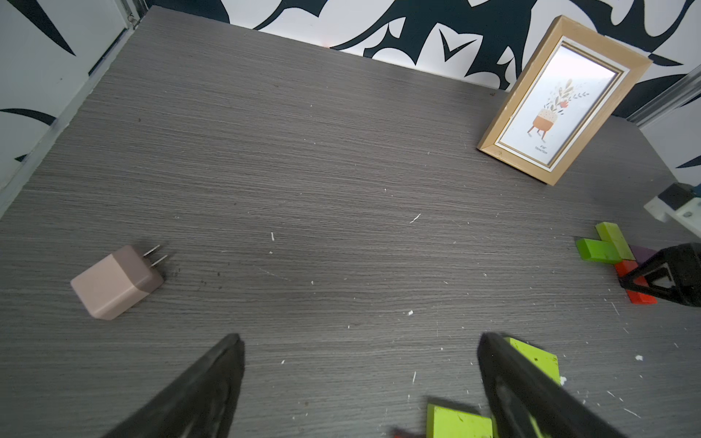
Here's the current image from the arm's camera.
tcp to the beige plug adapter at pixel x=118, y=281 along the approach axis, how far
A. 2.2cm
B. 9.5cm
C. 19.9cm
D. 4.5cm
B
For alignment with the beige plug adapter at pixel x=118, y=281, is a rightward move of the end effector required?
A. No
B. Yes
A
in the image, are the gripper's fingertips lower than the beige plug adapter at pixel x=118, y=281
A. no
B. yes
B
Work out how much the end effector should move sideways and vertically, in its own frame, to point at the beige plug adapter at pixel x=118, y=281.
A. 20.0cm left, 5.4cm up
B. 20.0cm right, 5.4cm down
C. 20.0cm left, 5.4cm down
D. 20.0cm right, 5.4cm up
C
